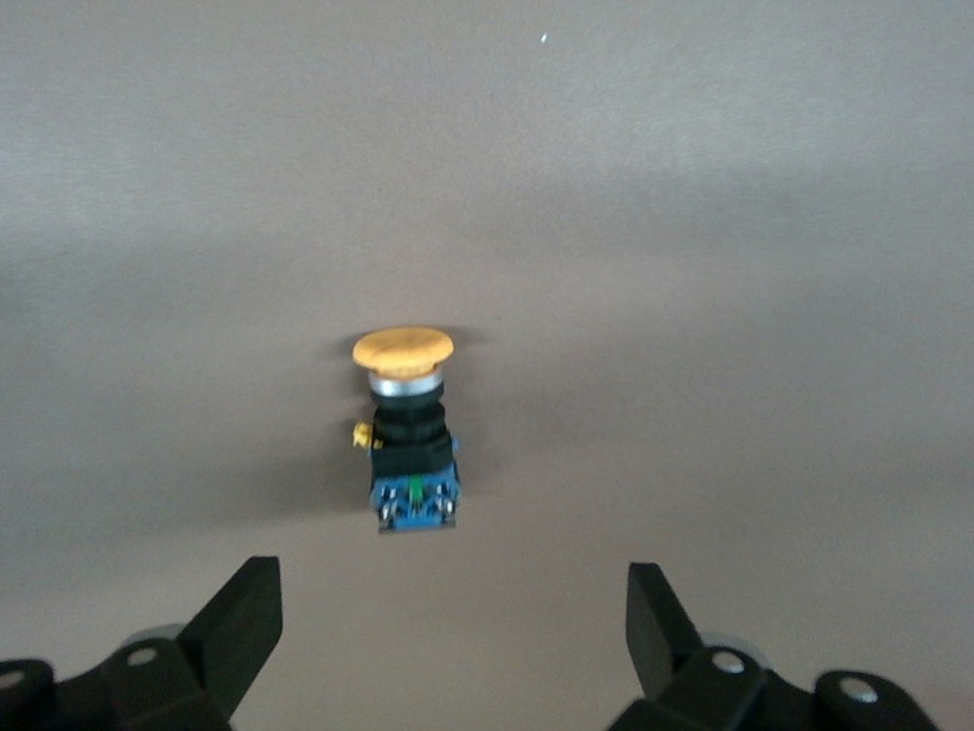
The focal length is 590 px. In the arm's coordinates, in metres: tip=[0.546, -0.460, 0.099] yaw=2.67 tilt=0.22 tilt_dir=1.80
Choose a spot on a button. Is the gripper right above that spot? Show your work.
Button: at (407, 443)
Going straight down, the gripper lands at: (438, 479)
Offset right in the image ≈ -0.013 m
Offset up in the image ≈ 0.016 m
Image right, in the arm's axes = (cos(yaw), sin(yaw)) = (cos(2.67), sin(2.67)) = (-0.891, 0.454)
Image up, in the arm's axes = (-sin(yaw), cos(yaw)) = (-0.454, -0.891)
Move = offset right × image right + offset up × image up = -0.013 × (-0.891, 0.454) + 0.016 × (-0.454, -0.891) = (0.004, -0.020) m
Goal = tip + move = (0.546, -0.460) + (0.004, -0.020) = (0.550, -0.480) m
Length of the move = √(0.004² + (-0.020)²) = 0.02040 m
Lined up (within 0.02 m)? 0.02040 ≥ 0.02, so no
